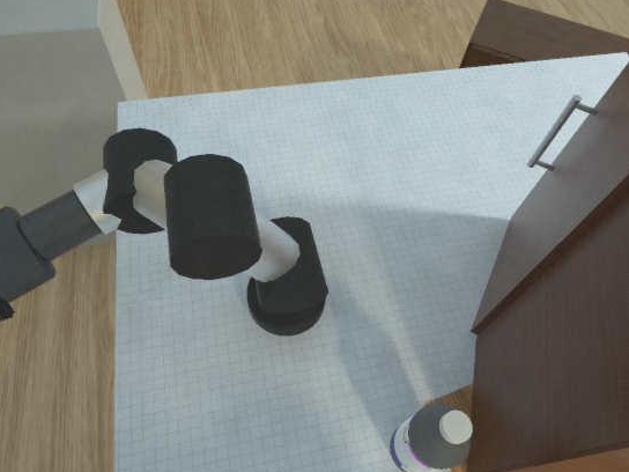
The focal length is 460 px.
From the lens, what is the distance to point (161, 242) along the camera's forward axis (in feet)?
2.507

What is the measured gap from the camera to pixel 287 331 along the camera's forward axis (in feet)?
2.205

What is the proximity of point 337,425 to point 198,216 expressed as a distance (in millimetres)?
367

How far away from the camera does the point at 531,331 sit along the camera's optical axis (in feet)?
1.694

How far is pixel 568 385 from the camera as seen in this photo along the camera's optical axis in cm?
41.3

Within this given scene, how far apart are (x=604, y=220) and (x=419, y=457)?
31.3 centimetres

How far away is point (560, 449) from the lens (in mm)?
401

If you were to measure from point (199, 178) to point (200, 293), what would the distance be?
1.006 ft

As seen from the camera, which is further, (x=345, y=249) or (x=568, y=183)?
(x=345, y=249)

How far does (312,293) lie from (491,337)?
0.259 m

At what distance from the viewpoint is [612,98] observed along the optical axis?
0.531 meters

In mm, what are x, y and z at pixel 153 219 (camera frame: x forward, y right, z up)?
(518, -180, 19)

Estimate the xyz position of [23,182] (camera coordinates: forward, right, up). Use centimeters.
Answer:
(131.2, -82.0, 15.2)

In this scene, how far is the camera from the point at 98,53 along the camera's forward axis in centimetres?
102.4

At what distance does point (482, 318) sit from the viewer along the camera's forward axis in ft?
2.178

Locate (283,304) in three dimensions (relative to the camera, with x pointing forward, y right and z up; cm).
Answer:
(60.9, -4.0, -9.0)

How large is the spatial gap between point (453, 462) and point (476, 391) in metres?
0.172

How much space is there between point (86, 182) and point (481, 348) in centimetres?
57.3

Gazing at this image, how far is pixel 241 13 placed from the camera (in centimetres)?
238.2
